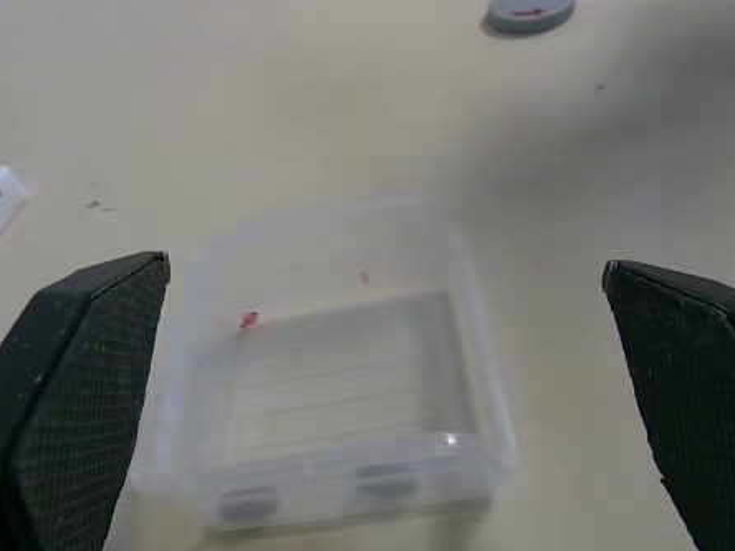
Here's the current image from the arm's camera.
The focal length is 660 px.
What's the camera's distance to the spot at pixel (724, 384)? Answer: It's about 75 millimeters away.
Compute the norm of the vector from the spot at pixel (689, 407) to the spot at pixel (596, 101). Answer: It comes to 248 millimeters.
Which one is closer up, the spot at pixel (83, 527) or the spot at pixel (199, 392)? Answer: Looks like the spot at pixel (83, 527).
